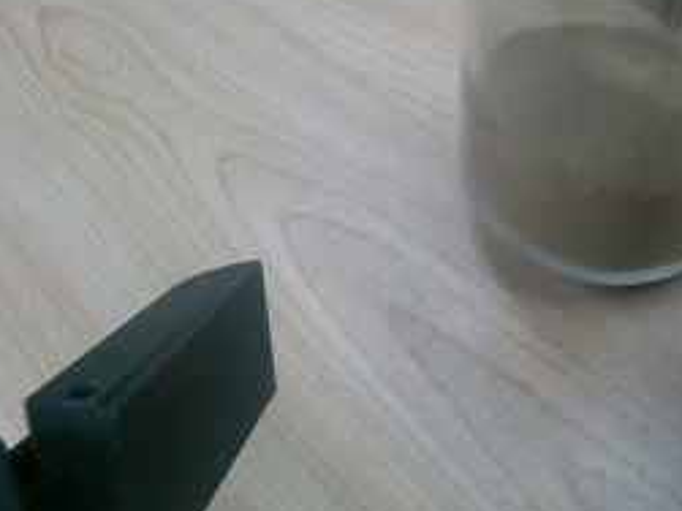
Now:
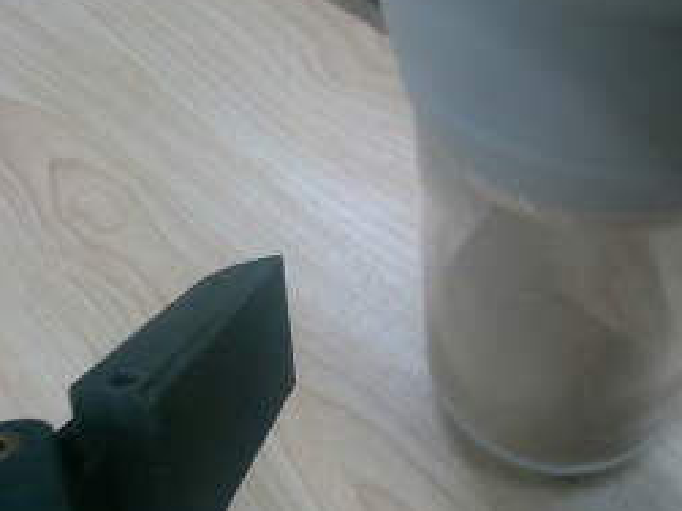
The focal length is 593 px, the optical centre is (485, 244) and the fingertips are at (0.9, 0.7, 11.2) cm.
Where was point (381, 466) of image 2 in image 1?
[412, 293]
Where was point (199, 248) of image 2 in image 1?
[204, 89]
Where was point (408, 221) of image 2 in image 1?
[433, 57]
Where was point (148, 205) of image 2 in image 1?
[146, 49]
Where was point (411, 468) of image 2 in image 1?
[446, 294]
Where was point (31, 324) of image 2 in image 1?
[24, 166]
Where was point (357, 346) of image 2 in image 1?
[381, 177]
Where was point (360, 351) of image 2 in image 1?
[384, 182]
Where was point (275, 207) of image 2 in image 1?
[285, 48]
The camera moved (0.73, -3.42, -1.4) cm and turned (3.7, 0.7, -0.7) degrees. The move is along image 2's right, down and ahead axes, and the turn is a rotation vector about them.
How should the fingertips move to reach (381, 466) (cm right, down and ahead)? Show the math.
In image 1: (412, 293)
Lens distortion: small
Without the rotation = (412, 293) rotated by (-3.7, -0.7, 0.7) degrees = (403, 331)
Shift in y = 331 − 466 = -135 px
Pixels from centre = 331 − 244 = 87 px
Depth = (focal length × move down − pixels from centre × move ahead) / shift = (593 × (-3.42) − 87 × (-1.4)) / (-135) = (-2028.06 − (-121.8)) / (-135) = -1906.26 / (-135) = 14.1 cm
Right of the camera = (x − centre x) × depth / focal length = (381 − 485) × 14.1 / 593 = -2.5 cm
Down from the camera = (y − centre y) × depth / focal length = (466 − 244) × 14.1 / 593 = 5.3 cm
Offset = (right, down, depth) − fingertips = (-2.5, 5.3, 14.1) − (0.9, 0.7, 11.2) = (-3.4, 4.6, 2.9) cm
Would the fingertips close on that exact spot? no
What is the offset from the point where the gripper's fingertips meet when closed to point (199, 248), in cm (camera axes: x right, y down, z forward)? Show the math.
In image 1: (204, 89)
Lens distortion: small
Without the rotation = (204, 89) rotated by (-3.7, -0.7, 0.7) degrees = (201, 125)
Shift in y = 125 − 248 = -123 px
Pixels from centre = 125 − 244 = -119 px
Depth = (focal length × move down − pixels from centre × move ahead) / shift = (593 × (-3.42) − (-119) × (-1.4)) / (-123) = (-2028.06 − 166.6) / (-123) = -2194.66 / (-123) = 17.8 cm
Right of the camera = (x − centre x) × depth / focal length = (199 − 485) × 17.8 / 593 = -8.6 cm
Down from the camera = (y − centre y) × depth / focal length = (248 − 244) × 17.8 / 593 = 0.1 cm
Offset = (right, down, depth) − fingertips = (-8.6, 0.1, 17.8) − (0.9, 0.7, 11.2) = (-9.5, -0.6, 6.6) cm
Would the fingertips close on that exact spot? no
